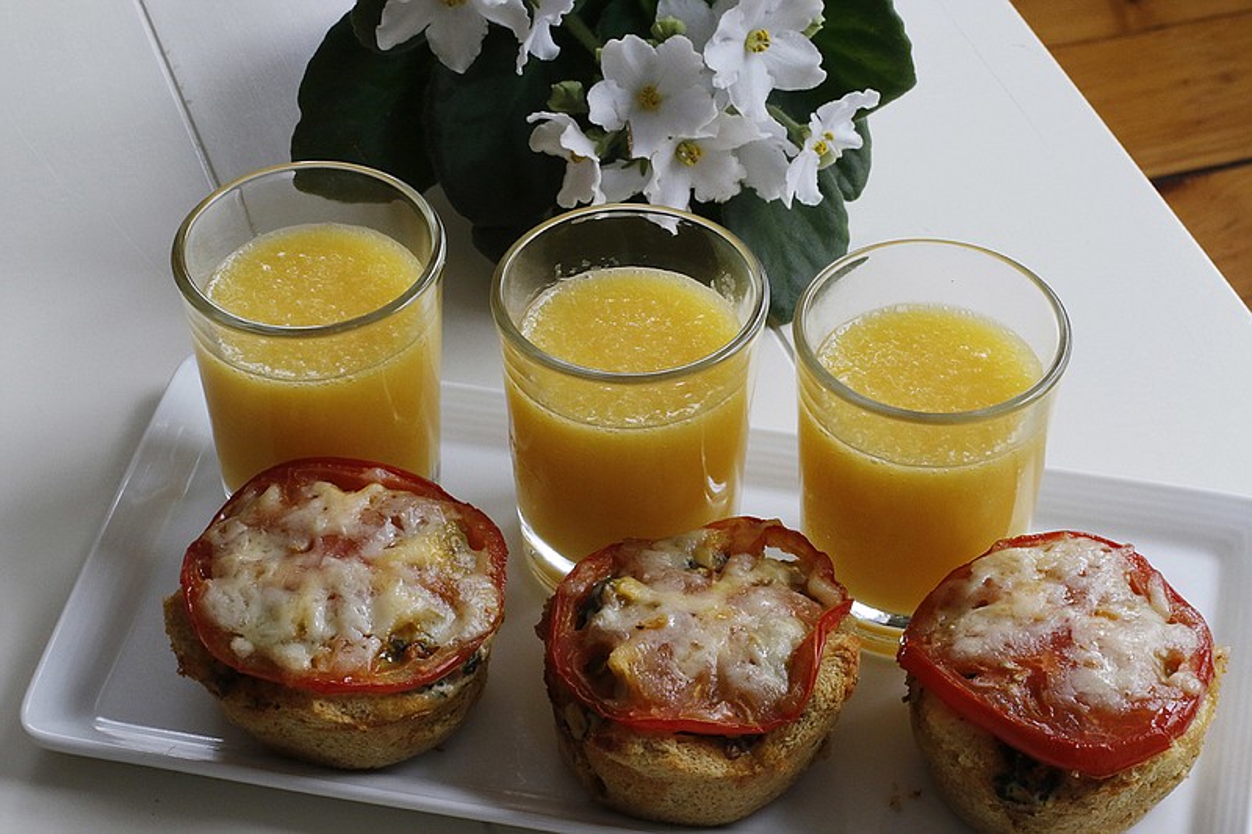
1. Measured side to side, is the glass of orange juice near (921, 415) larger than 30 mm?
Yep.
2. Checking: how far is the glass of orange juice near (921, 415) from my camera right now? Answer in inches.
19.9
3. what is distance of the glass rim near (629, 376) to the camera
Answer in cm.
51.6
